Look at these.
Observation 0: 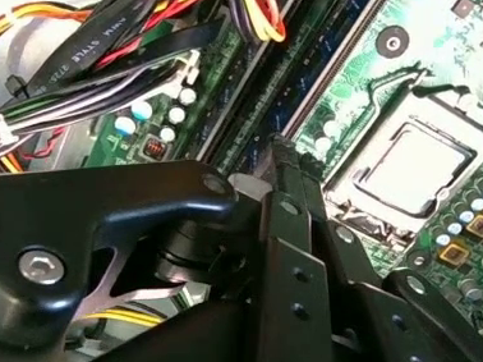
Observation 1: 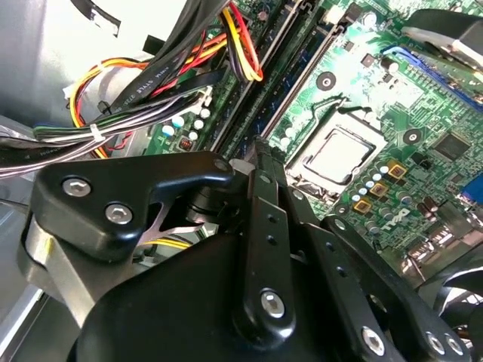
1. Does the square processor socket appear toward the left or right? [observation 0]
Right.
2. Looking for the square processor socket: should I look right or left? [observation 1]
Right.
